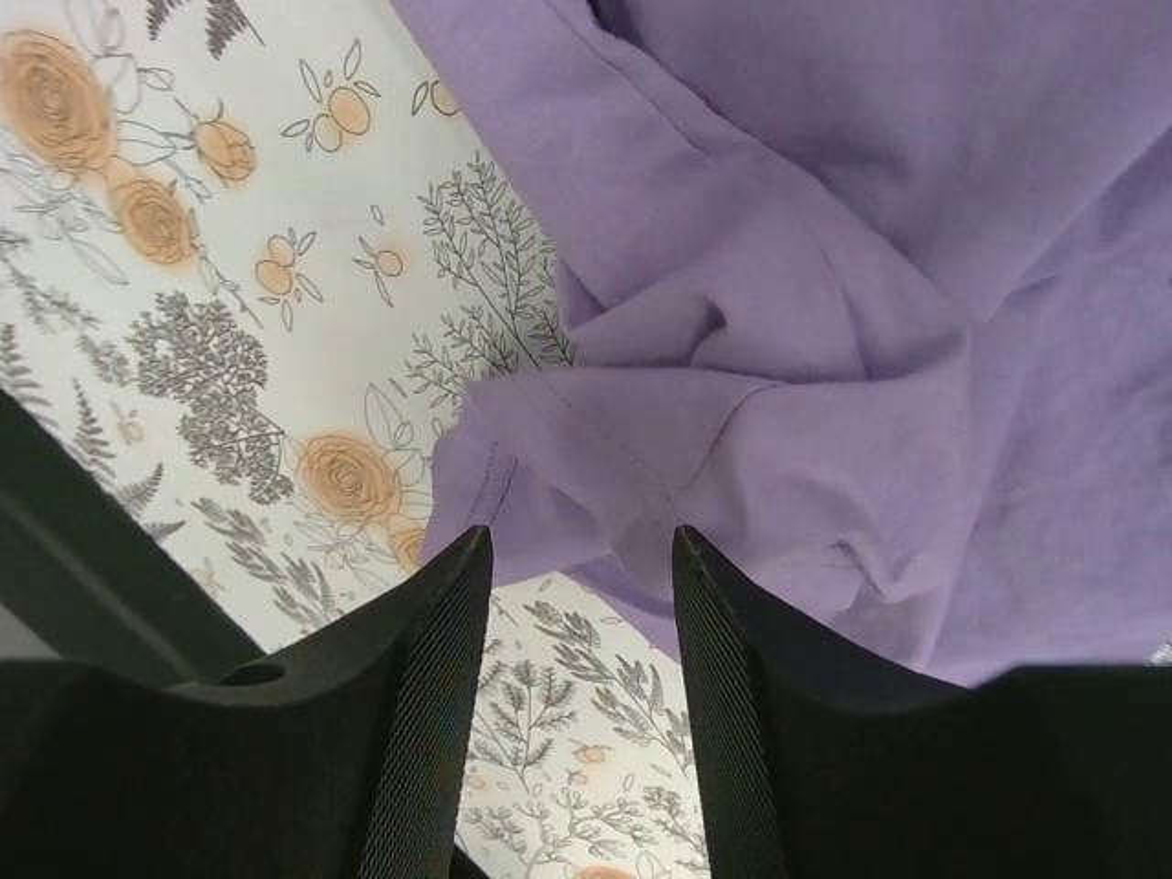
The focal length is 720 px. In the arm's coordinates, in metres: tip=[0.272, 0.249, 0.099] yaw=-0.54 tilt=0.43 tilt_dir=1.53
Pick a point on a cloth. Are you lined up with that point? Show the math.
Cloth: at (861, 233)
Where the gripper would land: (602, 485)
Error right in the picture ≈ 0.049 m
Error up in the picture ≈ 0.058 m
Picture right, in the arm's axes = (cos(yaw), sin(yaw)) = (cos(-0.54), sin(-0.54)) = (0.858, -0.514)
Picture up, in the arm's axes = (-sin(yaw), cos(yaw)) = (0.514, 0.858)
Move = error right × picture right + error up × picture up = 0.049 × (0.858, -0.514) + 0.058 × (0.514, 0.858) = (0.072, 0.025) m
New position = tip + move = (0.272, 0.249) + (0.072, 0.025) = (0.344, 0.274) m
Length of the move = √(0.072² + 0.025²) = 0.076 m
Lined up (within 0.02 m)? 0.076 ≥ 0.02, so no
